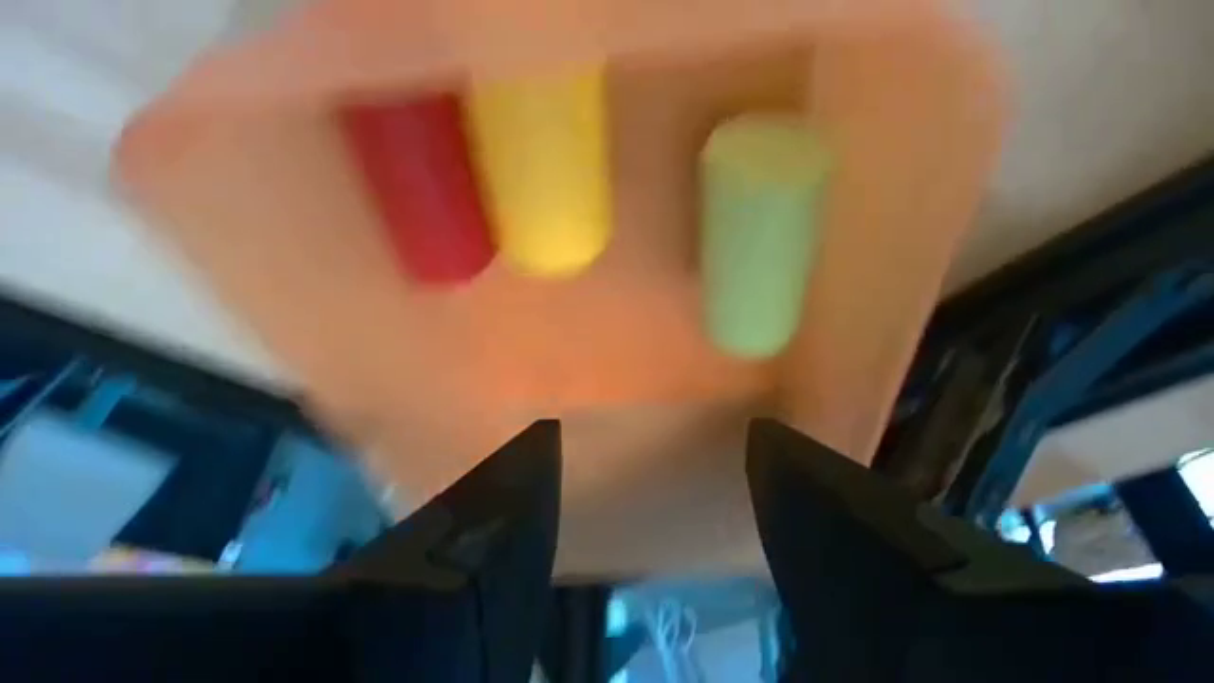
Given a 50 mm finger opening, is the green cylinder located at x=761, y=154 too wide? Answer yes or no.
no
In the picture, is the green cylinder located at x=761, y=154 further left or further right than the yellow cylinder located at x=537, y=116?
right
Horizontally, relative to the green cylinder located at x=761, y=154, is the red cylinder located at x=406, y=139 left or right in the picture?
left
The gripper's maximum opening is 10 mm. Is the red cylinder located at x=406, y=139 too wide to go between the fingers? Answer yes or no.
yes
